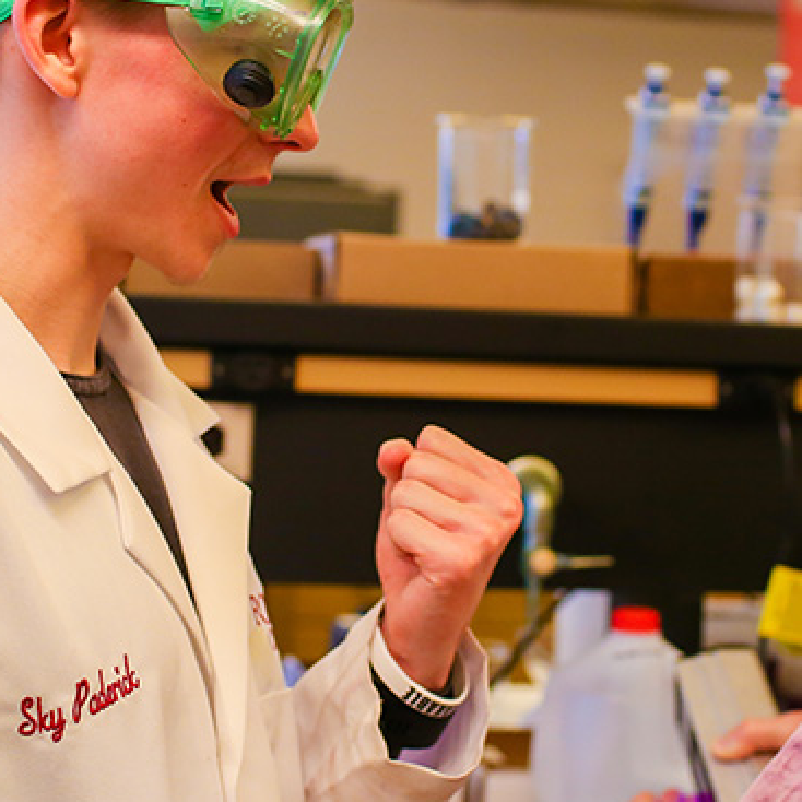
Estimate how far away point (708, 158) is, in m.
2.52
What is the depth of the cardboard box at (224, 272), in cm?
210.7
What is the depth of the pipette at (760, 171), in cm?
252.0
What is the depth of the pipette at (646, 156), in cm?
249.6
